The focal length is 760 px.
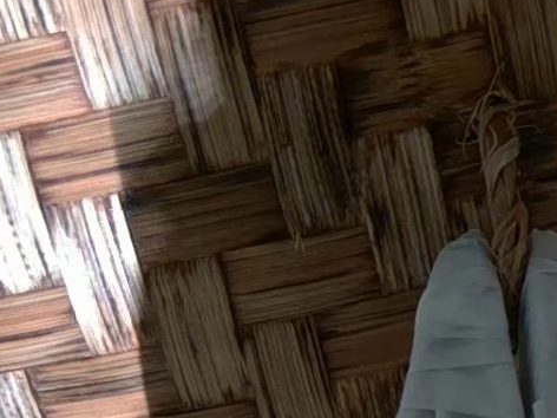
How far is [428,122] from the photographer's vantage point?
0.130 metres

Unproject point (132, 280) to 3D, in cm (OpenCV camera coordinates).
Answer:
(-2.5, 1.3, 14.4)

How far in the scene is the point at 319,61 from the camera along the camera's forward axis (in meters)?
0.129

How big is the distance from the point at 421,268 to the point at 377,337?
16 millimetres

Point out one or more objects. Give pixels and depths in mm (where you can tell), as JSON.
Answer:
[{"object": "bamboo steamer lid", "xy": [69, 222]}, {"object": "twisted knot", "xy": [500, 151], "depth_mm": 124}]

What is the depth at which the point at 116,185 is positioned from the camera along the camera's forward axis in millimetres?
140

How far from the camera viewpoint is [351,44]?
12.8 cm

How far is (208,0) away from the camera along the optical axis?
129 millimetres

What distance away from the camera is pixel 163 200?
139 mm

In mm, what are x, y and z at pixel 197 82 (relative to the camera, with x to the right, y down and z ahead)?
(-13, -21, 133)

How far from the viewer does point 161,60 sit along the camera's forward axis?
13.3 centimetres

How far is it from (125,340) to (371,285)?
47mm

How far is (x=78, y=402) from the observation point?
153 mm
